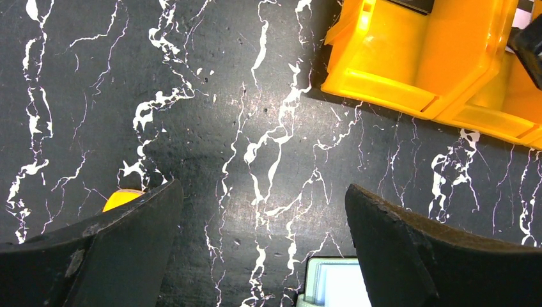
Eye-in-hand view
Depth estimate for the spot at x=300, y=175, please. 28.6 centimeters
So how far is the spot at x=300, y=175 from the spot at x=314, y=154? 2.6 centimeters
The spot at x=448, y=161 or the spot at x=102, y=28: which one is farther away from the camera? the spot at x=448, y=161
